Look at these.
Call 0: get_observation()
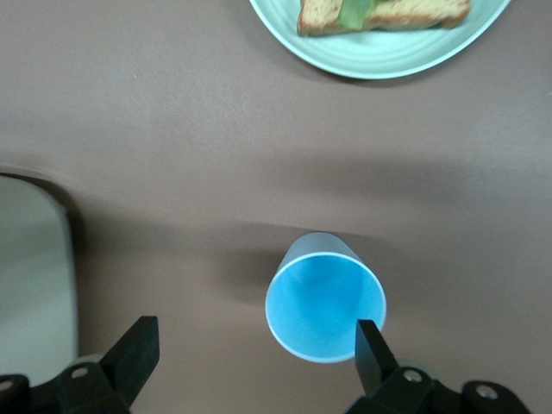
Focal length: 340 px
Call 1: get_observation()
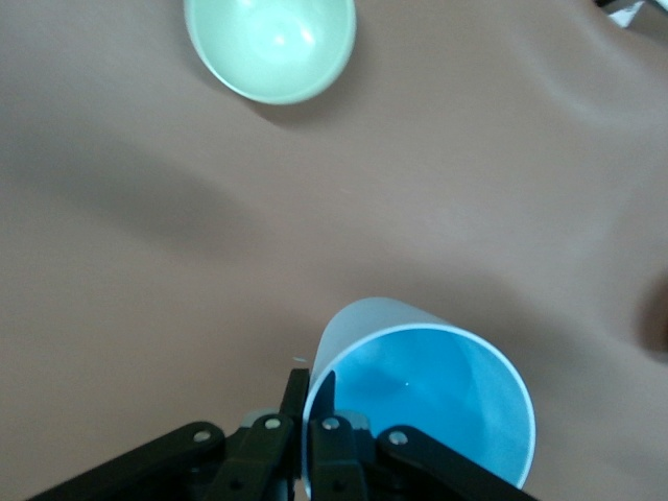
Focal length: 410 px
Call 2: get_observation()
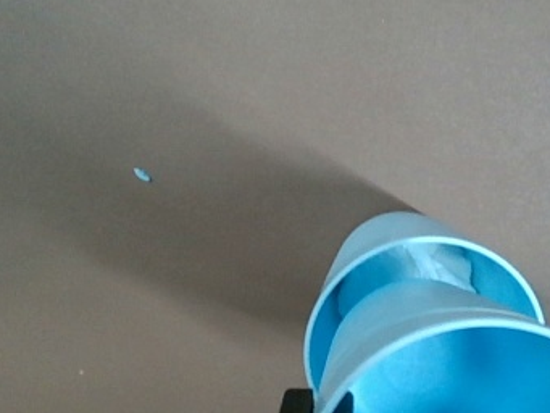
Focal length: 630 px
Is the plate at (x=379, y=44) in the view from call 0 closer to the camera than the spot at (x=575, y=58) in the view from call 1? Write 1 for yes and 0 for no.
1
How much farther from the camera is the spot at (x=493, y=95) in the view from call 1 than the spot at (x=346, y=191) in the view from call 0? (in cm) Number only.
13.8
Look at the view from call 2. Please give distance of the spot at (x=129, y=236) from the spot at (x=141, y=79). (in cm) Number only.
6.6
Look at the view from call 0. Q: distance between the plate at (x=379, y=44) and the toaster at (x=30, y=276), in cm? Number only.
31.0
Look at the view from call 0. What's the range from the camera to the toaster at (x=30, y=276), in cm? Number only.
24.4
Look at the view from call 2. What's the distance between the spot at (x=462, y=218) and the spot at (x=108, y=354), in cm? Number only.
16.8
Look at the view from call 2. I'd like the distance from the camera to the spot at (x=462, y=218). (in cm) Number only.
26.1
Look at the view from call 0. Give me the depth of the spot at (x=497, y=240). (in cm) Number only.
28.1
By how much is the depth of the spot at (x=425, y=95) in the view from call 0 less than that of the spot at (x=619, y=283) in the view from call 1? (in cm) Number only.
22.6
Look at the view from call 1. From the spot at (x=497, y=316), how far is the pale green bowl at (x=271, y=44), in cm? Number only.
37.9
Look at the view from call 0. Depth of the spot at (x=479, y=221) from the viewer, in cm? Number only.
27.8
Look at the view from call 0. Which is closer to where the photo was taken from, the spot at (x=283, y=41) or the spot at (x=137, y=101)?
spot at (x=283, y=41)
